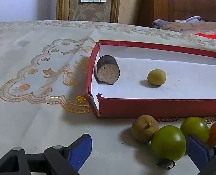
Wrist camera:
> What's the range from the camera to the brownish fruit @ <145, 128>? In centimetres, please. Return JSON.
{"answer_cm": 17.6}
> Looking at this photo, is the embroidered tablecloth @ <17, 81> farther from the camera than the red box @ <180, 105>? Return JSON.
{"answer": true}
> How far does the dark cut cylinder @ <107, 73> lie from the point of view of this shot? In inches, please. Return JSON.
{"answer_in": 10.6}
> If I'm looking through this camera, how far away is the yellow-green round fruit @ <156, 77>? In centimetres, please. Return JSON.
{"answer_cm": 27.7}
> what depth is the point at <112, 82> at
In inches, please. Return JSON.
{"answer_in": 10.9}
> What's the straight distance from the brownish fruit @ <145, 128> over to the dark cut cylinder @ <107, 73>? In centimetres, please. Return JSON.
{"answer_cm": 11.8}
